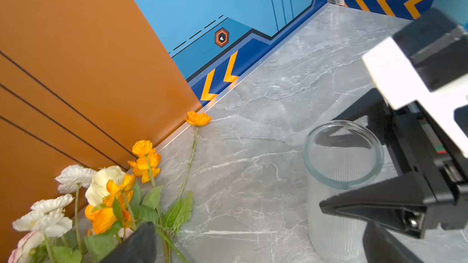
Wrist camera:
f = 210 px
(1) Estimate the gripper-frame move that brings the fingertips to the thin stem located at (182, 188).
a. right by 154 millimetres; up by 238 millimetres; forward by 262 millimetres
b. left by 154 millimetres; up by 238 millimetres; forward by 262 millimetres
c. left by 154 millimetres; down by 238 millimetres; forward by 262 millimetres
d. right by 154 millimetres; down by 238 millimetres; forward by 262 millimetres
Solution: c.
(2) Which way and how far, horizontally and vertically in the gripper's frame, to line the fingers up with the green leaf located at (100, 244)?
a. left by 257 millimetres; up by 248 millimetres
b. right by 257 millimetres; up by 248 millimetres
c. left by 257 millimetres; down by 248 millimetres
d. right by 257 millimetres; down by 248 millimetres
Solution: c.
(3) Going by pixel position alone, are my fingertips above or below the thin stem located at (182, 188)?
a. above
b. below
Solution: b.
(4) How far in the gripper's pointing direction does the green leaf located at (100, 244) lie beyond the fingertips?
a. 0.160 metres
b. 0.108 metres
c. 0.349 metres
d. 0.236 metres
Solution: a.
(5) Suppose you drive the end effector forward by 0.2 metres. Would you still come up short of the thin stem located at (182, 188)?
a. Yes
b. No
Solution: a.
